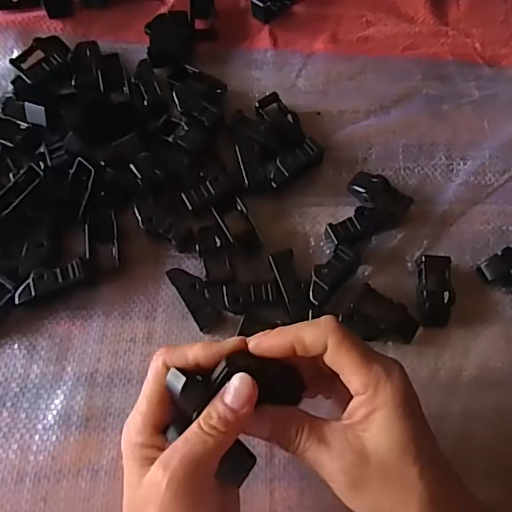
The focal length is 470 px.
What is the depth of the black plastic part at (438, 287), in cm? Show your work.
Opposite edges: (435, 255), (435, 328)
Real size: about 5.3 cm
Apparent size = 328 - 255 = 73 px
Distance from the camera = focal length * real size / apparent size = 470 * 5.3 / 73 = 34.1 cm
